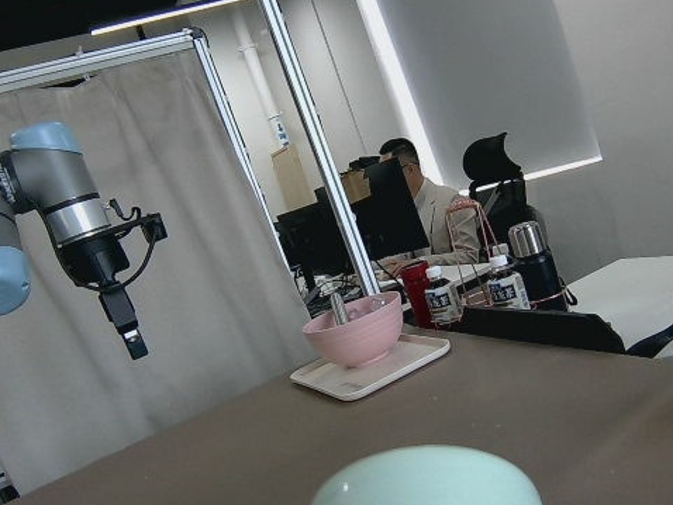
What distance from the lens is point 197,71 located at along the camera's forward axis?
1951mm

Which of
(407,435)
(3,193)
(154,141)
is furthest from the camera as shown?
(154,141)

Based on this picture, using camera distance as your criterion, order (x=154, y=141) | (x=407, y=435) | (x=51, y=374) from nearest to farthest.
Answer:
1. (x=407, y=435)
2. (x=51, y=374)
3. (x=154, y=141)

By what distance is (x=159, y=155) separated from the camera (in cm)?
188.8

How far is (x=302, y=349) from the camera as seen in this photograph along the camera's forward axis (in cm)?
197.9

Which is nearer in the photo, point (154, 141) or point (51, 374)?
point (51, 374)

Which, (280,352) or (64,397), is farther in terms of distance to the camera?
(280,352)

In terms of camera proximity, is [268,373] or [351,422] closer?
[351,422]

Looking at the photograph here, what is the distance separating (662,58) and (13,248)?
270.8 centimetres

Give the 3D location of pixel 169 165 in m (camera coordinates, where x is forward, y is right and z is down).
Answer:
(1.895, -0.471, -0.246)

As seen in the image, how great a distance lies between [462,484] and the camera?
143 mm

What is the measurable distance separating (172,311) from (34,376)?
378 mm

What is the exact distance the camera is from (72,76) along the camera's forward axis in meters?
1.847

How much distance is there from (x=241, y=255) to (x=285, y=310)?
0.209 metres

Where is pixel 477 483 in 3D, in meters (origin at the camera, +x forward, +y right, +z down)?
(0.145, 0.032, 0.053)

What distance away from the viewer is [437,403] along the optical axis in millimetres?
882

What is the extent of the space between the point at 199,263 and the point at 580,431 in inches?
55.53

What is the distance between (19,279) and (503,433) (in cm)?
62.3

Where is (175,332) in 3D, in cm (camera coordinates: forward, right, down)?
(186.1, -45.2, 22.7)

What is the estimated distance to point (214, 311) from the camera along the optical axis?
6.238 feet

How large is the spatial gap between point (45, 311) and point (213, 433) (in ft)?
2.746

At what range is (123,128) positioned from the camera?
1867 millimetres

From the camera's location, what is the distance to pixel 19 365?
171.5 centimetres
